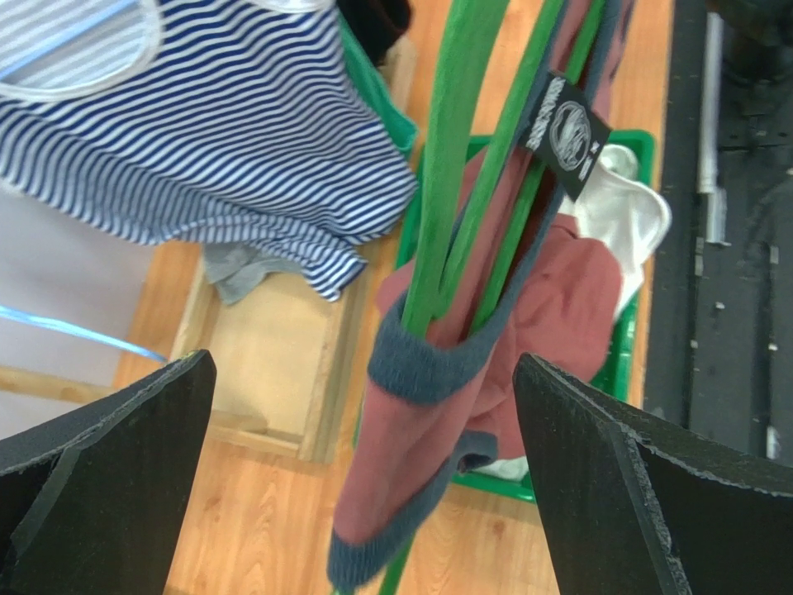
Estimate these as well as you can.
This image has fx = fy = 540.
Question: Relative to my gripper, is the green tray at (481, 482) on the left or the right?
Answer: right

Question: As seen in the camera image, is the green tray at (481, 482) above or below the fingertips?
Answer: below

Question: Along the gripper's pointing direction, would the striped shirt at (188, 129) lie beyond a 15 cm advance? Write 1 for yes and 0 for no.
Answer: 1

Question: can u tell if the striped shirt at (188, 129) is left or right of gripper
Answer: left

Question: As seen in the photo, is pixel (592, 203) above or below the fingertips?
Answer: above

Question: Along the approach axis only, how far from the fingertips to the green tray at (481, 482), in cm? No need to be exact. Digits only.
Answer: 11

